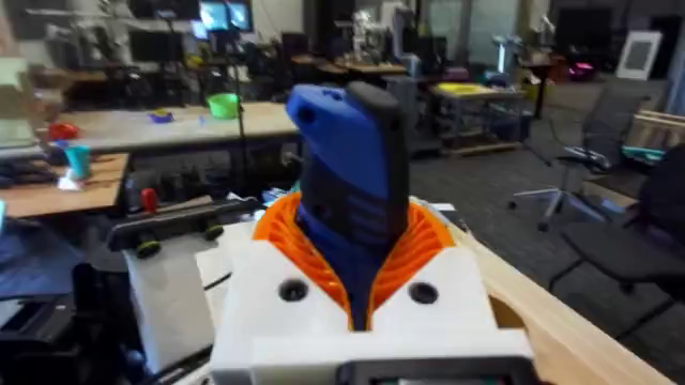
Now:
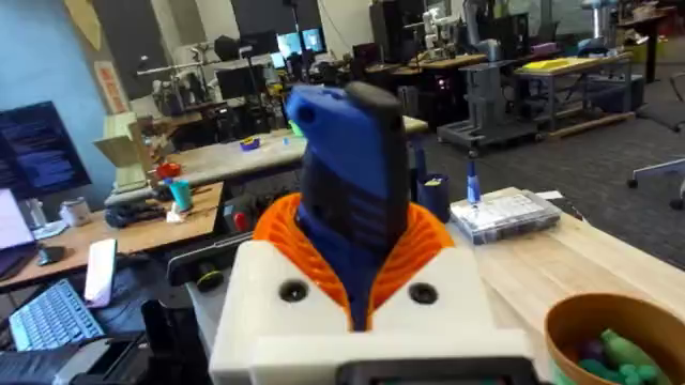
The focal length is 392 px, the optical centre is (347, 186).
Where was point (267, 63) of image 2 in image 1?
[186, 31]
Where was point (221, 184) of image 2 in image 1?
[125, 155]
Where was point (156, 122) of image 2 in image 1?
[49, 73]
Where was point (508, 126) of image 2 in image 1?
[418, 139]
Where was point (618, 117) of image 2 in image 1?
[508, 145]
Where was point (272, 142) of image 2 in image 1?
[186, 119]
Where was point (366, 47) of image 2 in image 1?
[295, 37]
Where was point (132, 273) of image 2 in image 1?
[19, 239]
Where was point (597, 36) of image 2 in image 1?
[501, 71]
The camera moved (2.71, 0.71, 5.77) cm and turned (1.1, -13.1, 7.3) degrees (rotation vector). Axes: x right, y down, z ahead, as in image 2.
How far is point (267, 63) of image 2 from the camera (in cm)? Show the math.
Match in image 1: (186, 31)
Lens distortion: small
Without the rotation = (186, 31) rotated by (-1.1, 13.1, -7.3) degrees = (268, 64)
Parallax in x = 268 − 267 = 1 px, too small to triangulate
Estimated depth ≈ 501.0 cm
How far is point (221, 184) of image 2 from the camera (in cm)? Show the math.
Match in image 1: (125, 155)
Lens distortion: small
Without the rotation = (125, 155) rotated by (-1.1, 13.1, -7.3) degrees = (230, 186)
Parallax in x = 230 − 221 = 9 px, too small to triangulate
Estimated depth ≈ 193.9 cm
